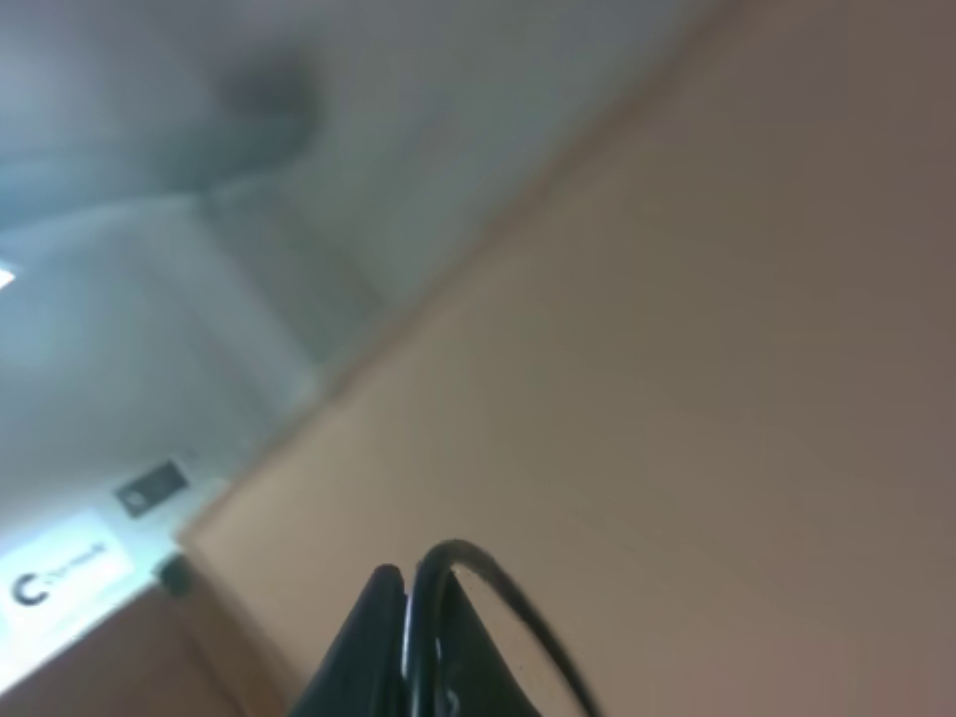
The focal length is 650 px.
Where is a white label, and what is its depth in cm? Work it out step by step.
Location: (44, 580)
Edge pixels: (36, 538), (78, 608)
Apparent size = √((78 - 36)² + (608 - 538)²) = 82 px
True size ≈ 18.2 cm
Depth = focal length · true size / apparent size = 650 · 18.2 / 82 = 144.3 cm
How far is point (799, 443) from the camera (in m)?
0.460
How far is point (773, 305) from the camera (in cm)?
44.6
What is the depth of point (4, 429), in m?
1.488
